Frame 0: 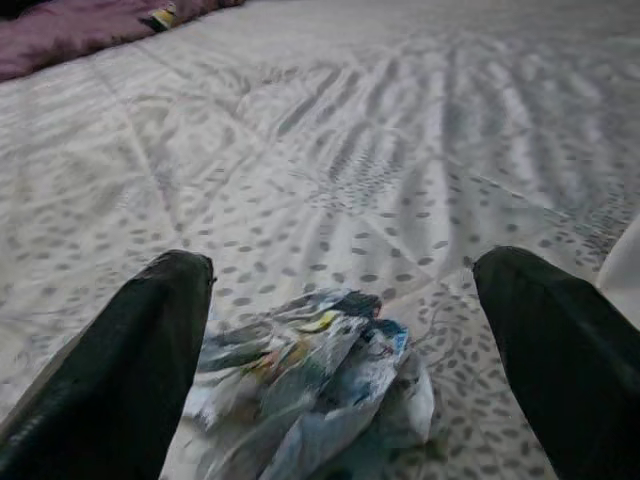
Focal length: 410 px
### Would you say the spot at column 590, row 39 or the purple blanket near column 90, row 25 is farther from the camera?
purple blanket near column 90, row 25

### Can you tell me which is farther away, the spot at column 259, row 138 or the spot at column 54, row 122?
spot at column 54, row 122

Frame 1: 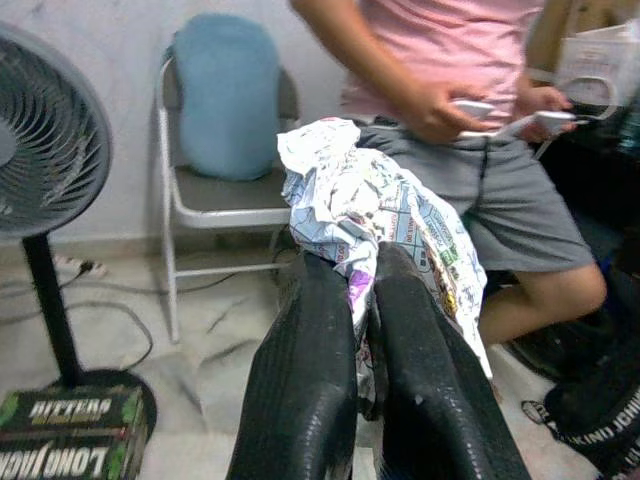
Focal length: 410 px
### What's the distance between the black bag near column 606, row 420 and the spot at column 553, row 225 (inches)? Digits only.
20

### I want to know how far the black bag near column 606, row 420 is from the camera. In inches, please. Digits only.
36

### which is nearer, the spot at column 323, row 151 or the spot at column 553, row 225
spot at column 323, row 151

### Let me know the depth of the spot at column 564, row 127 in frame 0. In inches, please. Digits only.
13

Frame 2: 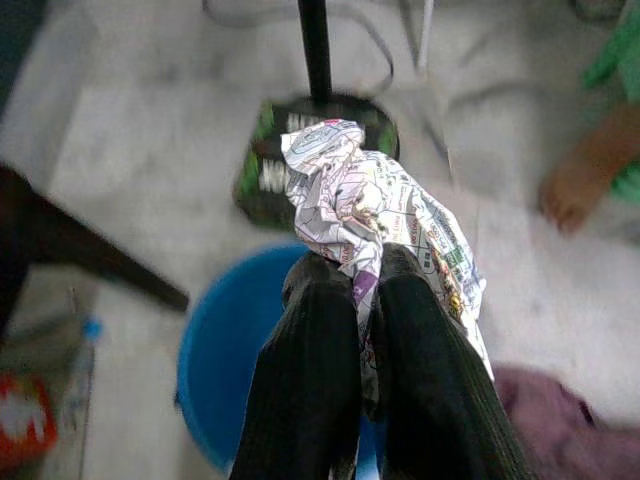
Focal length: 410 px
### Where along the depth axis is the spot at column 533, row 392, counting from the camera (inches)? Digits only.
24

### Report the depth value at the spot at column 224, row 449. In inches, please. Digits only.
17

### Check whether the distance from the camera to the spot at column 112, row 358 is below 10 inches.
nope

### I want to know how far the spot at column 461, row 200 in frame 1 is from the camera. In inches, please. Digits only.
28

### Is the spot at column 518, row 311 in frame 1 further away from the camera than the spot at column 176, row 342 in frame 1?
nope

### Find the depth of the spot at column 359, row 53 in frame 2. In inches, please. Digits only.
36

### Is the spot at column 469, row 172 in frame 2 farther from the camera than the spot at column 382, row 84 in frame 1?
yep

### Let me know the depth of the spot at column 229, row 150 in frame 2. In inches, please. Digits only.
33

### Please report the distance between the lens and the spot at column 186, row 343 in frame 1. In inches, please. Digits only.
44

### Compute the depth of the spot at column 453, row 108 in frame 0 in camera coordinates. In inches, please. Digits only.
15

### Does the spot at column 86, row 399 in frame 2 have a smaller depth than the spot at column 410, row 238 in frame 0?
nope

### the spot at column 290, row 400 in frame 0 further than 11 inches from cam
nope

